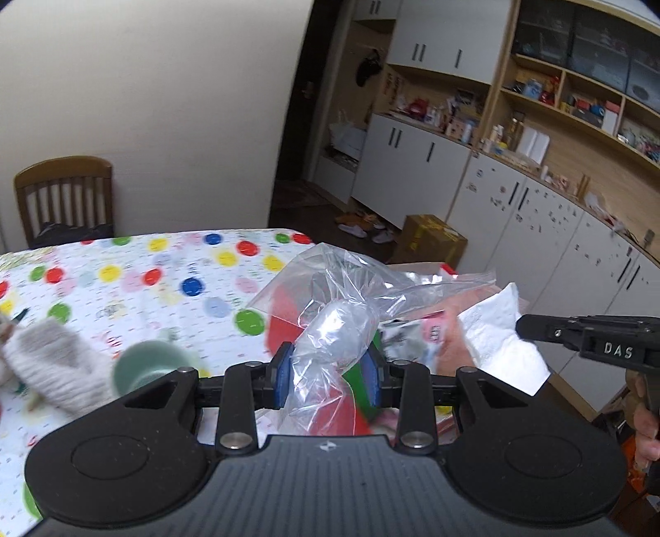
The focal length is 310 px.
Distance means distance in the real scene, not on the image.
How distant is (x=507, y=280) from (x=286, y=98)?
1.570 meters

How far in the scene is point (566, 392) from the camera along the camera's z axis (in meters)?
1.394

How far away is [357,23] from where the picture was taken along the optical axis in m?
2.256

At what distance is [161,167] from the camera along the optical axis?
1037mm

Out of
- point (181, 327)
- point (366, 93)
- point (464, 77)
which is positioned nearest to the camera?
point (181, 327)

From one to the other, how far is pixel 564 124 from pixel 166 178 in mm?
2233

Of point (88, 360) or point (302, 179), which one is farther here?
point (302, 179)

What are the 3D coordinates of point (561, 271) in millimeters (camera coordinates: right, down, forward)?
(1297, -29, 1362)

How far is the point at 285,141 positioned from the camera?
2894 millimetres

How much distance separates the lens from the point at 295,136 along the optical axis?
2923 millimetres

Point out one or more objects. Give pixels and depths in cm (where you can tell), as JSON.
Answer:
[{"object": "paper towel", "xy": [499, 331], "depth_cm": 20.0}, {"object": "pale green mug", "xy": [147, 368], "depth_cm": 26.6}, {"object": "balloon-print cloth", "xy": [136, 281], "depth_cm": 42.5}, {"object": "red box", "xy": [285, 320]}, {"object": "crumpled clear plastic bag", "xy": [342, 314]}]

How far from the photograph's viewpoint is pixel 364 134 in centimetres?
260.2

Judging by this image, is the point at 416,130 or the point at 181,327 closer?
the point at 181,327

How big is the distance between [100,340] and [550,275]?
1.905 meters

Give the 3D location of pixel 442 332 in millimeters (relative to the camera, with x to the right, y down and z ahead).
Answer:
(124, 60, 314)

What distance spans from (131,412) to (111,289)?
1.445 ft

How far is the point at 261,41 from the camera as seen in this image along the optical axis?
93.7cm
